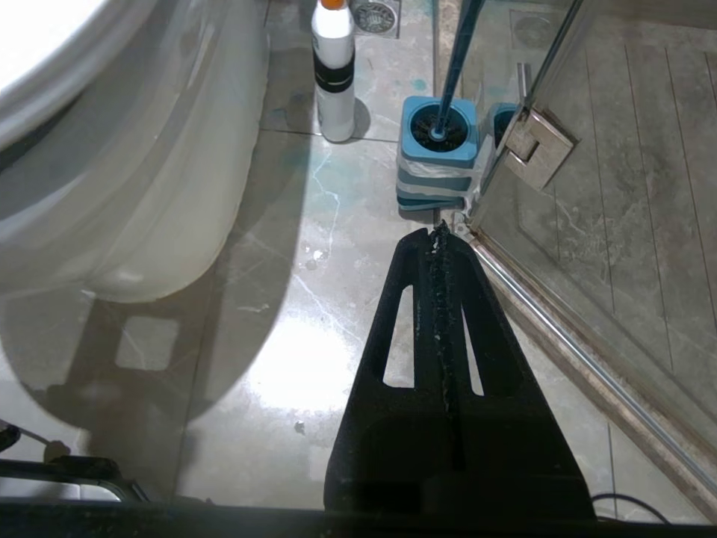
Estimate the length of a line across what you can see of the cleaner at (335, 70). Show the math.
True span ≈ 5.6 cm
Opposite edges: (314, 72), (354, 70)
Span in the image = √((354 − 314)² + (72 − 70)²) = 40 px
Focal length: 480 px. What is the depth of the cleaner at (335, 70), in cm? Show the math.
Depth = focal length × true span / span in the image = 480 × 5.6 / 40 = 67.2 cm
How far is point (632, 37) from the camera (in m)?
0.358
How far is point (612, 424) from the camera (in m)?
0.665
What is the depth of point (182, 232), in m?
0.615
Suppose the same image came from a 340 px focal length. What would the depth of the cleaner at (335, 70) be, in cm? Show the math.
Depth = focal length × true span / span in the image = 340 × 5.6 / 40 = 47.6 cm
